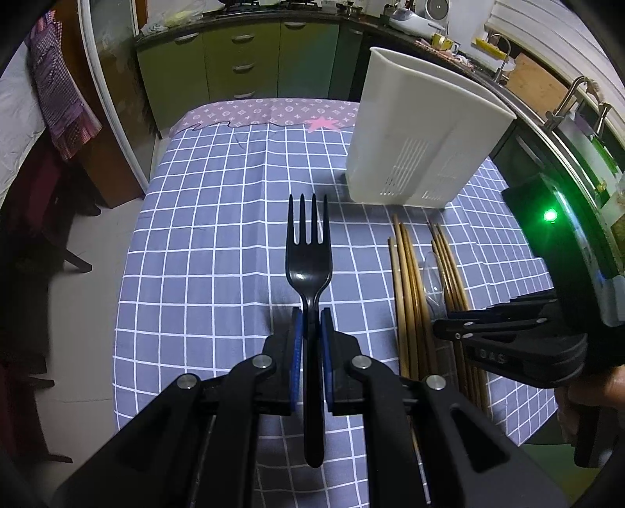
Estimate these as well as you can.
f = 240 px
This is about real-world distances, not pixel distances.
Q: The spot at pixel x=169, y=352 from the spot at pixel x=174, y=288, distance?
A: 58 millimetres
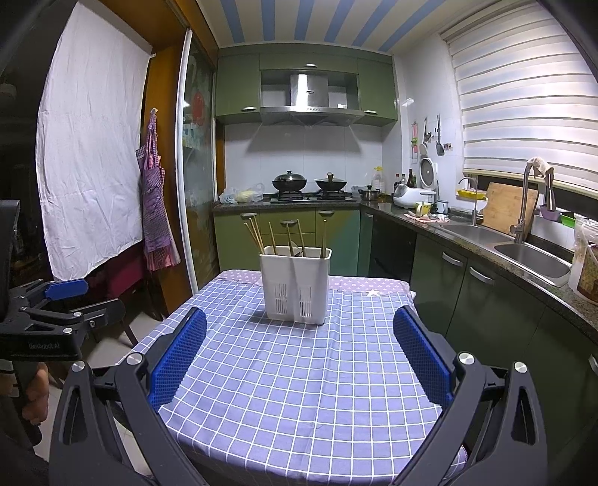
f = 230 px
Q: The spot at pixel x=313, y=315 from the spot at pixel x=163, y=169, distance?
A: 1323 millimetres
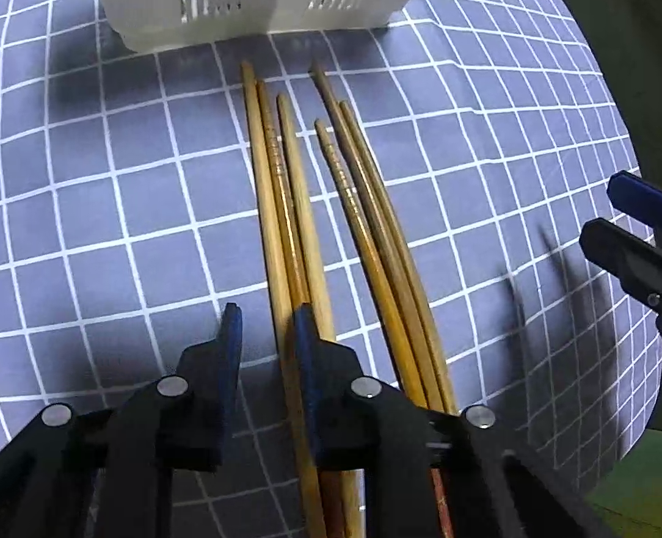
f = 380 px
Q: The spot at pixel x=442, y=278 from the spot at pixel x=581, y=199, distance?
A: 126 millimetres
